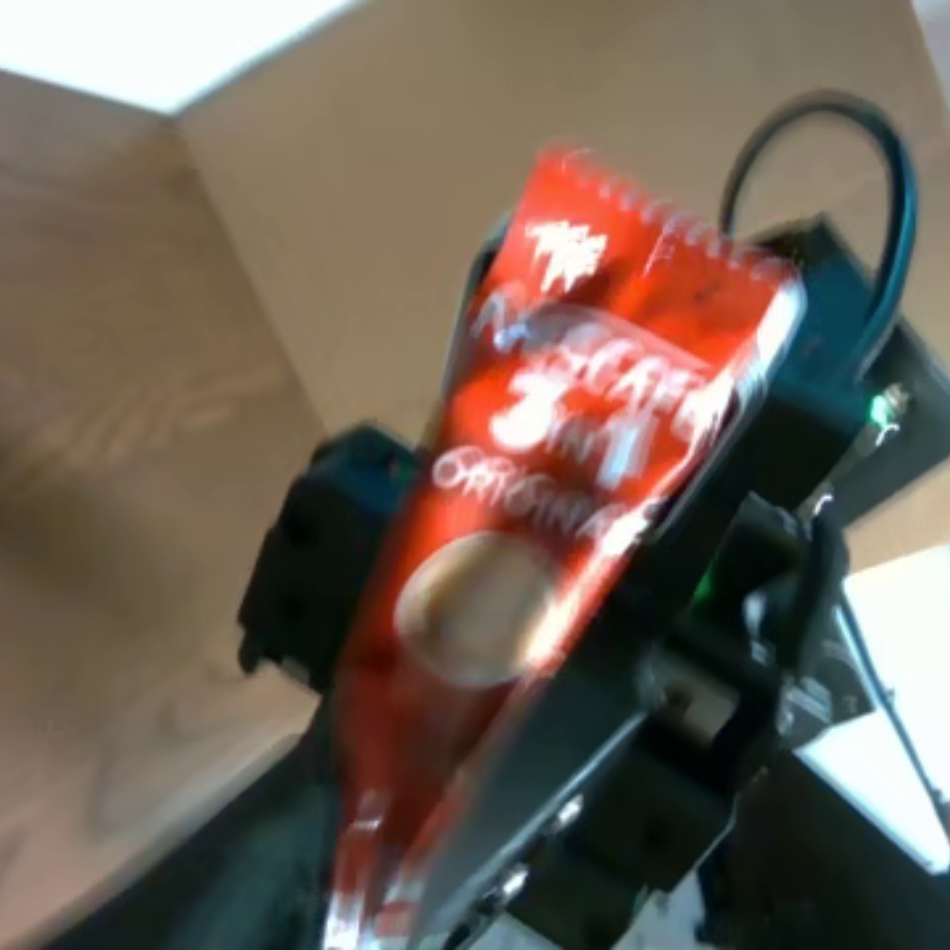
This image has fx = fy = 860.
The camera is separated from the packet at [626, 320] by 0.101m.
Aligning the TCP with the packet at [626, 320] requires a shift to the right.
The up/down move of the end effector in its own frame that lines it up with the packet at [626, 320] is 0.044m up.
